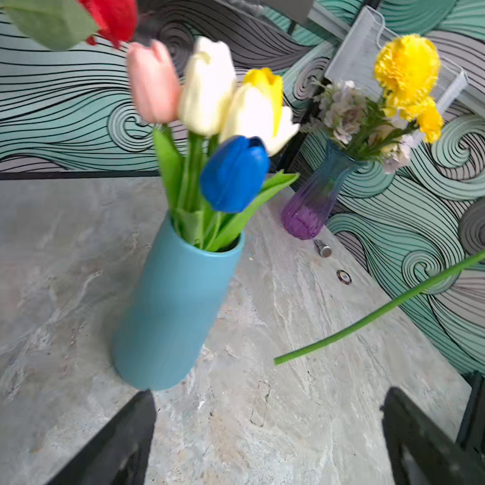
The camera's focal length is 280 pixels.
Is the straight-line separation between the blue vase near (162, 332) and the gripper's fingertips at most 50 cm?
yes
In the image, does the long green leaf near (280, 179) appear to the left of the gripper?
no
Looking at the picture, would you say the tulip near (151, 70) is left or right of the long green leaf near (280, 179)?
left
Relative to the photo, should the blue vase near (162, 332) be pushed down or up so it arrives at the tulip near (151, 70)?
up
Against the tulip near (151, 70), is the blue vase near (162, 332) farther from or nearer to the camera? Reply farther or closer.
farther
